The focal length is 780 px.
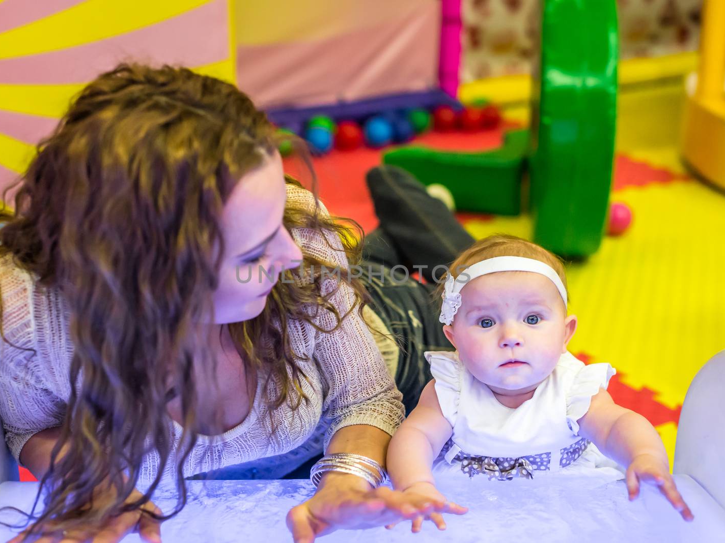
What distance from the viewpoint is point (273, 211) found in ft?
2.26

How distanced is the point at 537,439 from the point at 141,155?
530 millimetres

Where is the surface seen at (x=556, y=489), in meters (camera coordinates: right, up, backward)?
(0.19, -0.21, -0.75)

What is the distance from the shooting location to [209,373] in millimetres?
769

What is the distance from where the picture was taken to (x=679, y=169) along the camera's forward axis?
8.46 feet

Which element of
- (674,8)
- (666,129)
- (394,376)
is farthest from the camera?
(674,8)

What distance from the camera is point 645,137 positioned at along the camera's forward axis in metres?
2.84

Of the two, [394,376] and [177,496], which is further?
[394,376]

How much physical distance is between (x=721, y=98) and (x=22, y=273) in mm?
2271

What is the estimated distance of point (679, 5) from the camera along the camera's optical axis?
352cm

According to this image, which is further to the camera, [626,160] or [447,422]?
[626,160]

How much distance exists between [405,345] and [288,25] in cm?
180

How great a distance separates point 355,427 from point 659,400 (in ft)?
2.53

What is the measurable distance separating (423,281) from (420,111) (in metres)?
1.71

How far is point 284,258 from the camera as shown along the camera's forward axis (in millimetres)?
719

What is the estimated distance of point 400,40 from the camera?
2926mm

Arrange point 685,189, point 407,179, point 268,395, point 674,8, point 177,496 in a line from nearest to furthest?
point 177,496 < point 268,395 < point 407,179 < point 685,189 < point 674,8

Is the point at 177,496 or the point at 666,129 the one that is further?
the point at 666,129

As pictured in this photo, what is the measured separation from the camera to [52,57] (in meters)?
1.15

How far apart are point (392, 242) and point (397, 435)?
67 centimetres

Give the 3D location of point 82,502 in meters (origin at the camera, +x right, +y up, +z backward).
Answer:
(-0.27, -0.22, -0.74)

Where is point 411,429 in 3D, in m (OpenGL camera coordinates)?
(0.05, -0.18, -0.88)

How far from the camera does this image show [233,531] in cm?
72
